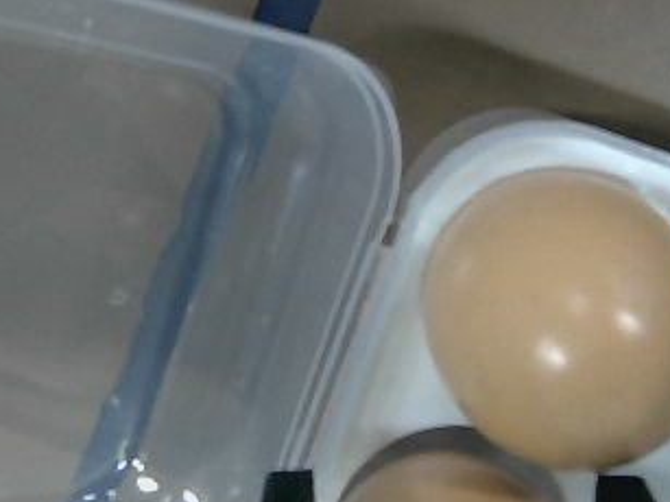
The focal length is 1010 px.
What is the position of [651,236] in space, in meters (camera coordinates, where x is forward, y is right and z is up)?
(0.134, 0.042, 0.002)

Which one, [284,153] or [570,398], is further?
[284,153]

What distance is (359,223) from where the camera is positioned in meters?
0.185

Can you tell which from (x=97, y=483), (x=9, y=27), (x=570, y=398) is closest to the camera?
(x=570, y=398)

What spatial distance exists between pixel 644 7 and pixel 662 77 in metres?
0.013

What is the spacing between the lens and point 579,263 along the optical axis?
130 mm

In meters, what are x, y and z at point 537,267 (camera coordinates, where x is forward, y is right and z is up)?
(0.131, 0.026, -0.002)

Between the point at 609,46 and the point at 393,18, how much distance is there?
0.129 feet

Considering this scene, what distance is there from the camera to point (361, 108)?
0.181 m

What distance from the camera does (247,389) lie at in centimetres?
19.5

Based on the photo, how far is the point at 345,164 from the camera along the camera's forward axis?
183 millimetres

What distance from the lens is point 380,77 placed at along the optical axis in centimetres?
18.2

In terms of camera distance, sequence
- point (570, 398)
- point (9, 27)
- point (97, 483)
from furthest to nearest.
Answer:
point (97, 483), point (9, 27), point (570, 398)

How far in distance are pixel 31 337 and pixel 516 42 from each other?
0.347ft

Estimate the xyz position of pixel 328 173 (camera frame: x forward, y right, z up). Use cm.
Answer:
(18.4, -0.1, 1.4)

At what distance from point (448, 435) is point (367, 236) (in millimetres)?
46

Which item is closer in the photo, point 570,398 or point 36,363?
point 570,398

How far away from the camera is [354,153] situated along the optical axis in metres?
0.183

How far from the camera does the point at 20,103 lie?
180 millimetres

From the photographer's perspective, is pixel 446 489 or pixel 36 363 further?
pixel 36 363

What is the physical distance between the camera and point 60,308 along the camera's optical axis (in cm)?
19.2

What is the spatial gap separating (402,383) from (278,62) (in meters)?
0.063
